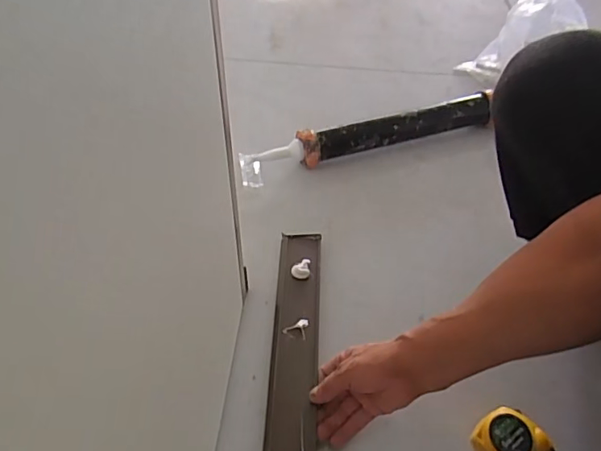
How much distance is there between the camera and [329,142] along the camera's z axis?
2.691 feet

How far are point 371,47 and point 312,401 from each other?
840 millimetres

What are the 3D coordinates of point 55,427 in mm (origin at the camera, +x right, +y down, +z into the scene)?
(-246, 202, 495)

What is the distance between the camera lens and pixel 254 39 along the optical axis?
1130mm

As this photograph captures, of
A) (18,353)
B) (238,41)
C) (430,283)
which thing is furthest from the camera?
(238,41)

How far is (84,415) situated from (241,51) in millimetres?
826

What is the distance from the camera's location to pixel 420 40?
1147 mm

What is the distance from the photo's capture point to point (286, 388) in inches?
22.34

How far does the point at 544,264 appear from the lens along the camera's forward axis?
1.217ft

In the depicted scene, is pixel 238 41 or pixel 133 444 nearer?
pixel 133 444

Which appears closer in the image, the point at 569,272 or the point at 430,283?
the point at 569,272

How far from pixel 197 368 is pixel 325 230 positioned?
28.0 centimetres

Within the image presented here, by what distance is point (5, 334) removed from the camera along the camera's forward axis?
0.508 meters

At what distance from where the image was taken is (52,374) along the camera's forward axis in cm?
51.4

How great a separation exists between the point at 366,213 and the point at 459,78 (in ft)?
1.543

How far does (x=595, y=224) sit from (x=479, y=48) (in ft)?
2.912

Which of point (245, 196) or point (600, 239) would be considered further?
point (245, 196)

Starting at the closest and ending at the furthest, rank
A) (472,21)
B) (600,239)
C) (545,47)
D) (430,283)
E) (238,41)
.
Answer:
(600,239) → (545,47) → (430,283) → (238,41) → (472,21)

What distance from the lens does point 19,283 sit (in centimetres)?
52.3

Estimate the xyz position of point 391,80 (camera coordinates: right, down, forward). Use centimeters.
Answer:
(19.5, -31.0, 105.3)

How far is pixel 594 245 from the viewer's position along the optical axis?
0.349 meters

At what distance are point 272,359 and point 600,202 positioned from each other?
0.396m

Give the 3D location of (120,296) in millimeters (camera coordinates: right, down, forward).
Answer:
(-204, 81, 559)
